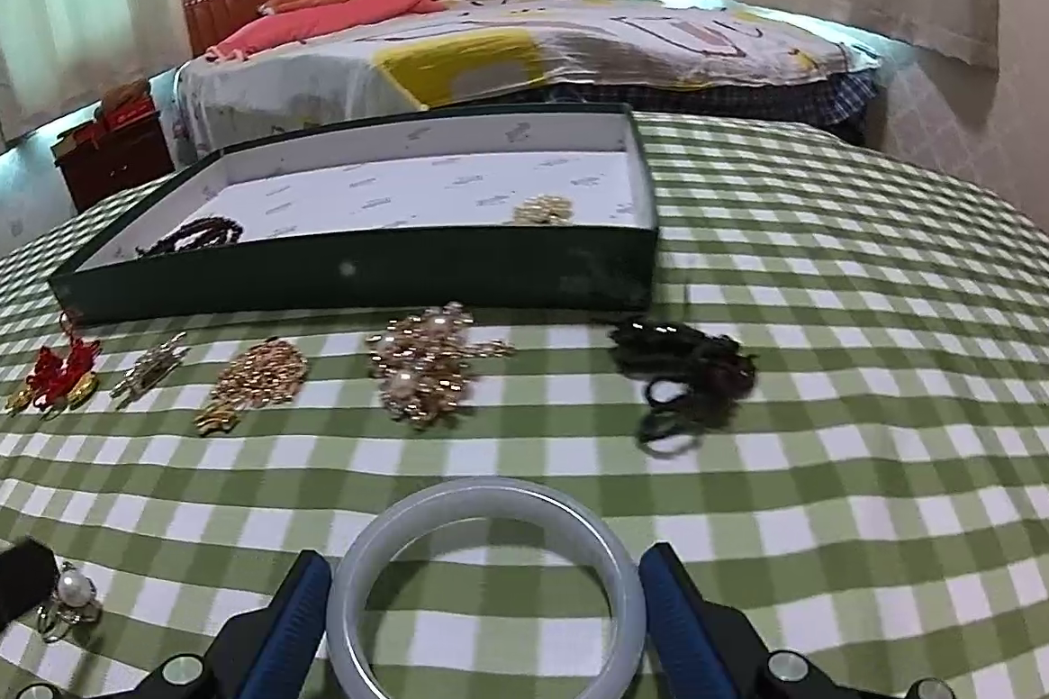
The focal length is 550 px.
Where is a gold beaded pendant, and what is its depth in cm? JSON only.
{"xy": [422, 356], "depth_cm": 17.8}
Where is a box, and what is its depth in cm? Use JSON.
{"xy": [383, 213], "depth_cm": 30.0}
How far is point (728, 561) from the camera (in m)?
0.13
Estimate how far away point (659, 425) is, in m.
0.16
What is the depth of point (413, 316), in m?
0.21
